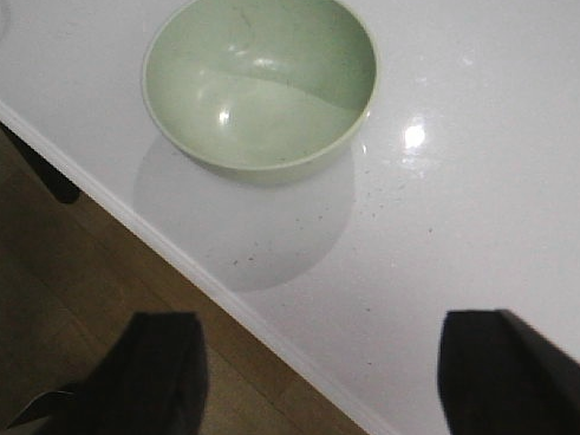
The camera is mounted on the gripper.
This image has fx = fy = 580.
[INFO] the point at (x=51, y=140) depth (from camera): 382 millimeters
[INFO] 3D distance between the point at (x=63, y=296) and the point at (x=398, y=183): 925 millimeters
[INFO] the point at (x=460, y=47) camera depth: 399 millimeters
[INFO] direct distance the point at (x=51, y=140)–the point at (x=254, y=424): 758 millimeters
